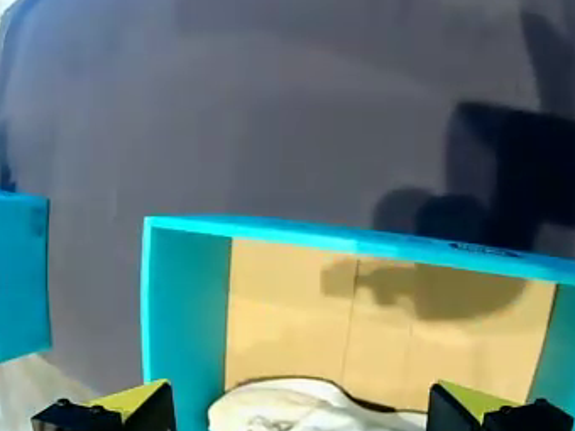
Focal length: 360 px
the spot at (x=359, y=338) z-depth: 0.349 m
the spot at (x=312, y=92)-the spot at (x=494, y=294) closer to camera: the spot at (x=494, y=294)
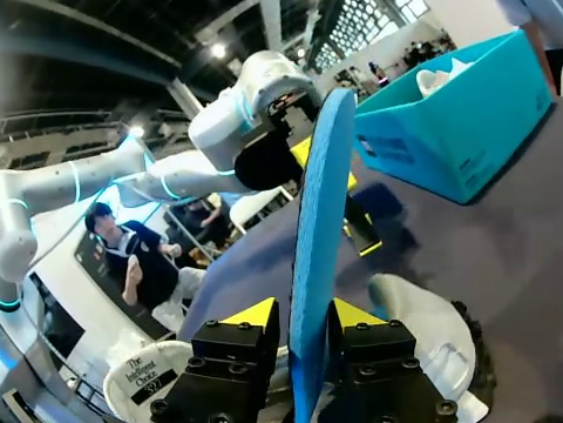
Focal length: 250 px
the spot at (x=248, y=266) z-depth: 0.620 m
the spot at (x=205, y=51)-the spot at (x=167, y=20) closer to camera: the spot at (x=167, y=20)
